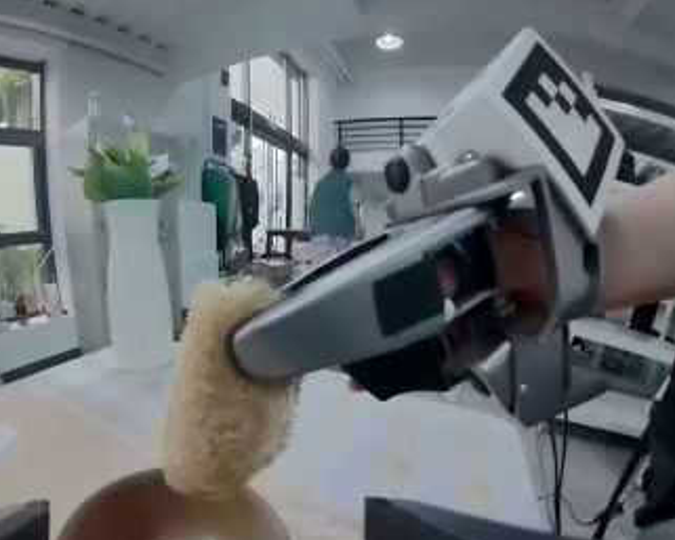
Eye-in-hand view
Can you estimate how far the spot at pixel (36, 230) is from the spot at pixel (192, 414)?
[a] 1.83 m
[b] 0.75 m
[c] 1.17 m
[d] 2.87 m
d
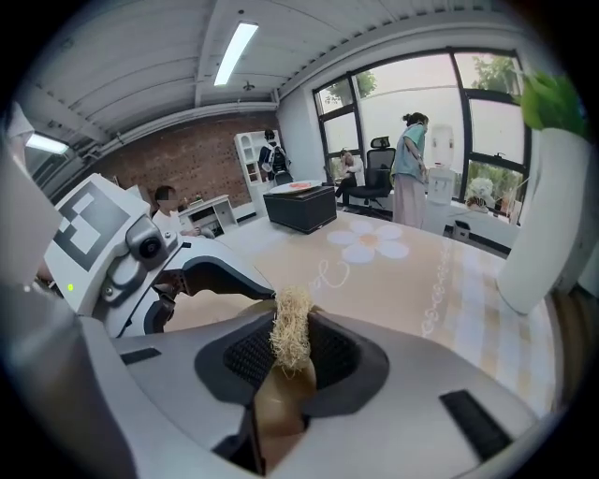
Can you estimate how far the spot at pixel (272, 224) is from the spot at pixel (177, 183)?
[a] 3.09 m
[b] 1.41 m
[c] 6.79 m
a
